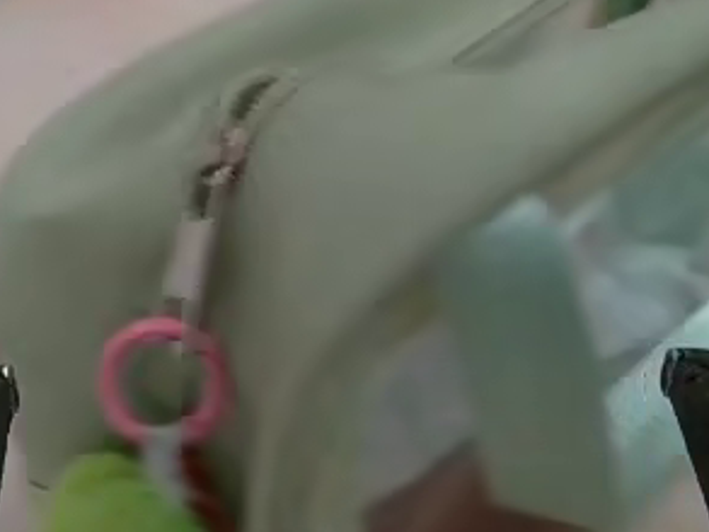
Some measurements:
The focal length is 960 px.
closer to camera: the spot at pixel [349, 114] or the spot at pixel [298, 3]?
The spot at pixel [349, 114]
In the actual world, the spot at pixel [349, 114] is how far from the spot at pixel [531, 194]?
33 mm
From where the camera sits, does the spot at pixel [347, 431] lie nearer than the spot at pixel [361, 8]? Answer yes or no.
Yes
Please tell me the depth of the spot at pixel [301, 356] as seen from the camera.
153 mm
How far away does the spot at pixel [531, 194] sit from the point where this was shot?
165 mm
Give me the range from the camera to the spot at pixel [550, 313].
169 mm
